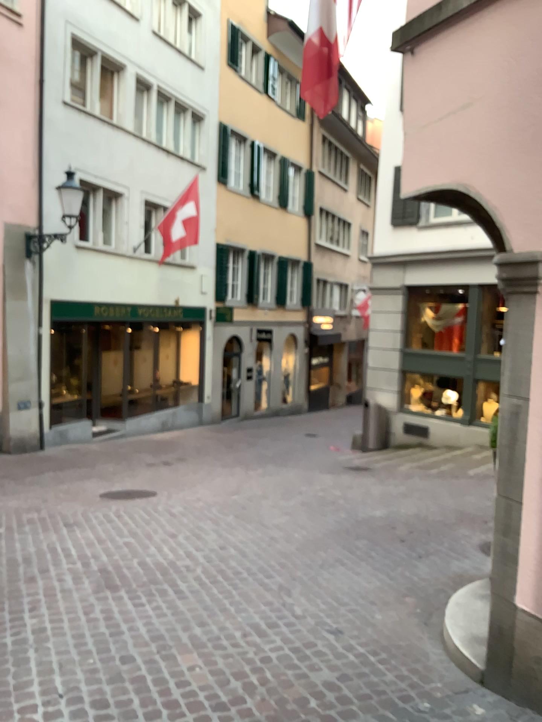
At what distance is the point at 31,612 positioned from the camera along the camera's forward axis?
150 inches

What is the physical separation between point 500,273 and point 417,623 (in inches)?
91.8

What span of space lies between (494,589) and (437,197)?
84.8 inches

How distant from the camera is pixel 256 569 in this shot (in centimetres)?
472

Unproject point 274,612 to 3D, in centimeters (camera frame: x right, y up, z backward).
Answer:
(1, -166, -400)

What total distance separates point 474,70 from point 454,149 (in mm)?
409

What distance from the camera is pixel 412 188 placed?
12.1 feet

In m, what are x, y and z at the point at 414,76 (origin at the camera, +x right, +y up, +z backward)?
(0.88, 1.75, -3.79)

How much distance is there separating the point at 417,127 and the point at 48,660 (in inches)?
147

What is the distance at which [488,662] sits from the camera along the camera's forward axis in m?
3.24

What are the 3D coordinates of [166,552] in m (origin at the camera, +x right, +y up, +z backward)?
(-0.86, -1.58, -4.97)

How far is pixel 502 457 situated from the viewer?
312 cm

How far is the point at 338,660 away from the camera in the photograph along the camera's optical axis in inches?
135

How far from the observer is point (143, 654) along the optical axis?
134 inches

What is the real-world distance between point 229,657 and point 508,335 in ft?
7.54

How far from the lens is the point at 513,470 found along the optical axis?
3.02 m

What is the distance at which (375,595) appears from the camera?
14.3ft
